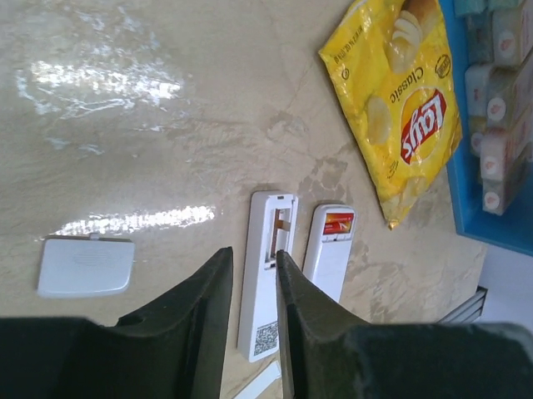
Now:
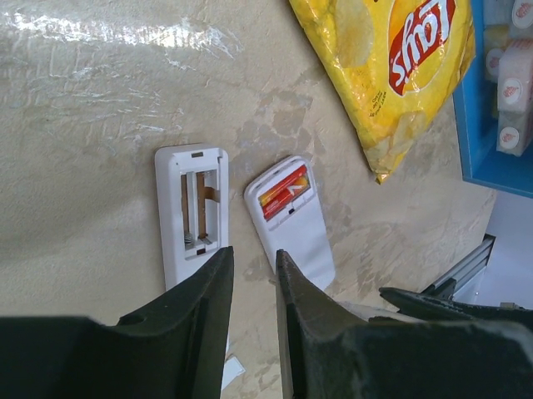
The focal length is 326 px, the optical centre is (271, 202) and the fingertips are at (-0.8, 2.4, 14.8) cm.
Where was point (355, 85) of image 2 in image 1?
[378, 156]
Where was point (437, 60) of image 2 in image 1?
[434, 140]
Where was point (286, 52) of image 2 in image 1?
[333, 133]
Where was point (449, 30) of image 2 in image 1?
[442, 120]
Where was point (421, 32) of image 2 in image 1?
[423, 121]
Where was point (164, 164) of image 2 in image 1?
[260, 202]
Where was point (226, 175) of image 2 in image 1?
[296, 212]
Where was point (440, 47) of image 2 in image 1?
[436, 132]
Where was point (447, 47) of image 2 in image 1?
[441, 132]
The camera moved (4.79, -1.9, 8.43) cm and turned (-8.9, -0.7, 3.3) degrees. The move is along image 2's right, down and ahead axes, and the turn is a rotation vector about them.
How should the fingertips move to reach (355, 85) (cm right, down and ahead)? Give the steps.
Same point in image 1: (378, 156)
Lens distortion: small
Without the rotation = (378, 156) rotated by (8.9, 0.7, -3.3) degrees = (382, 96)
Disparity in x = 382 - 355 = 27 px
Pixels from centre = 382 - 271 = 111 px
Depth = (focal length * move right - pixels from centre * move ahead) / disparity = (326 * 4.79 - 111 * 8.43) / 27 = (1561.54 - 935.73) / 27 = 625.81 / 27 = 23.2 cm
Right of the camera = (x - centre x) * depth / focal length = (355 - 271) * 23.2 / 326 = 6.0 cm
Down from the camera = (y - centre y) * depth / focal length = (85 - 202) * 23.2 / 326 = -8.3 cm
Offset = (right, down, depth) - fingertips = (6.0, -8.3, 23.2) - (-0.8, 2.4, 14.8) = (6.8, -10.7, 8.4) cm
Between the fingers? no
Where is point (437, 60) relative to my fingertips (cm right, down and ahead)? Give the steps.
Same point in image 1: (434, 140)
Lens distortion: small, but the shift is too small to rely on once the turn is undone
Depth ≈ 27.7 cm
Right of the camera ≈ 14.3 cm
Down from the camera ≈ -12.3 cm
Offset = (right, down, depth) - fingertips = (14.3, -12.3, 27.7) - (-0.8, 2.4, 14.8) = (15.1, -14.7, 12.9) cm
Between the fingers? no
